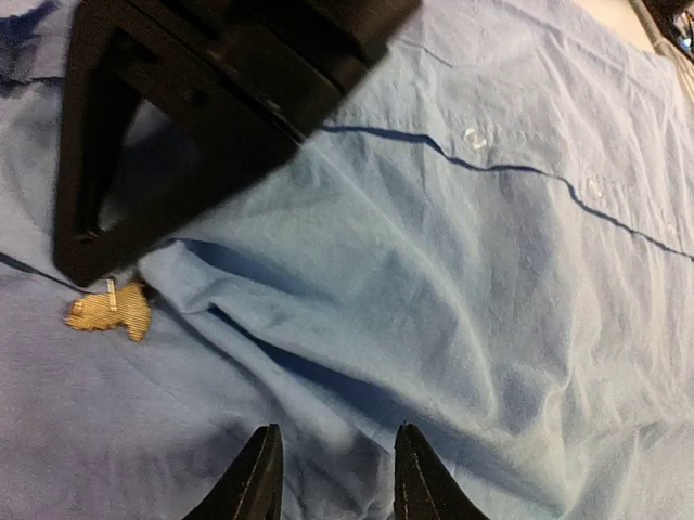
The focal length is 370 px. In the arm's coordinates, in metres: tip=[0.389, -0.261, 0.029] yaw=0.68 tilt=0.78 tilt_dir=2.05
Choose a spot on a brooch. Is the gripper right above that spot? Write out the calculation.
Brooch: pixel (108, 309)
Spot straight below the gripper: (326, 436)
Gap right in the picture ≈ -0.071 m
Gap up in the picture ≈ 0.037 m
Picture right, in the arm's axes = (cos(yaw), sin(yaw)) = (cos(0.68), sin(0.68)) = (0.778, 0.629)
Picture up, in the arm's axes = (-sin(yaw), cos(yaw)) = (-0.629, 0.778)
Move = gap right × picture right + gap up × picture up = -0.071 × (0.778, 0.629) + 0.037 × (-0.629, 0.778) = (-0.079, -0.016) m
Goal = tip + move = (0.389, -0.261) + (-0.079, -0.016) = (0.310, -0.277) m
Distance to move = √((-0.079)² + (-0.016)²) = 0.081 m
Lined up (within 0.02 m)? 0.081 ≥ 0.02, so no
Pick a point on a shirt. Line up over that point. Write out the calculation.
Shirt: pixel (434, 282)
Spot straight below the gripper: (326, 436)
Gap right in the picture ≈ 0.036 m
Gap up in the picture ≈ 0.051 m
Picture right, in the arm's axes = (cos(yaw), sin(yaw)) = (cos(0.68), sin(0.68)) = (0.778, 0.629)
Picture up, in the arm's axes = (-sin(yaw), cos(yaw)) = (-0.629, 0.778)
Move = gap right × picture right + gap up × picture up = 0.036 × (0.778, 0.629) + 0.051 × (-0.629, 0.778) = (-0.004, 0.062) m
Goal = tip + move = (0.389, -0.261) + (-0.004, 0.062) = (0.385, -0.199) m
Distance to move = √((-0.004)² + 0.062²) = 0.062 m
Already lined up (within 0.02 m)? 0.062 ≥ 0.02, so no
